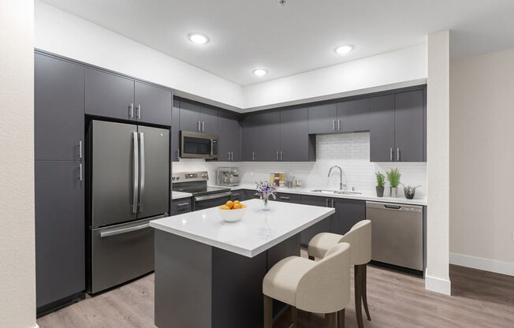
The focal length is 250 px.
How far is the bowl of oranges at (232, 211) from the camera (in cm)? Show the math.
Edge pixels: (219, 208), (246, 208)
True size ≈ 21.4 cm
Size in pixels = 246 − 219 = 27 px
Depth = focal length × true size / size in pixels = 250 × 21.4 / 27 = 198.1 cm
